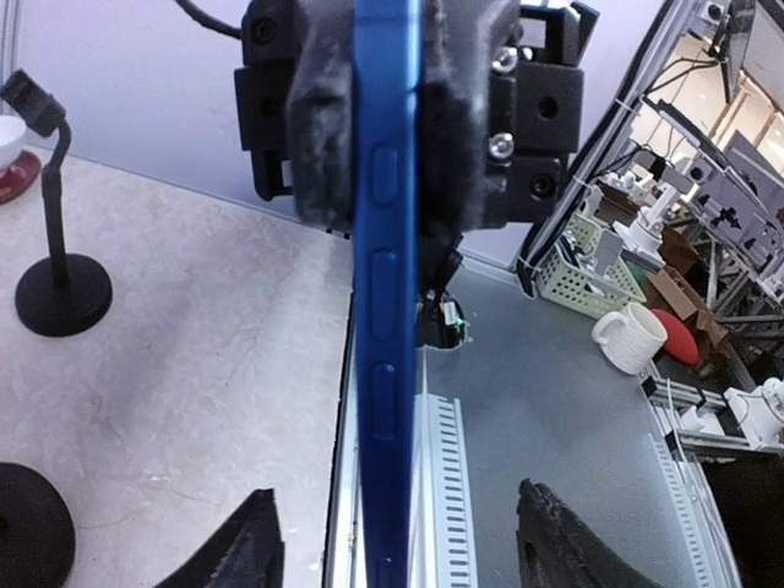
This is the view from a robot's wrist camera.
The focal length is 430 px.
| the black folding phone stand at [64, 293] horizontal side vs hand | left |
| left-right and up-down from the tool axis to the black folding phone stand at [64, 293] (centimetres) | left by 33.2; down by 6.5 |
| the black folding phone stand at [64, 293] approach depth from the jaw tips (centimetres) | 25.4 |
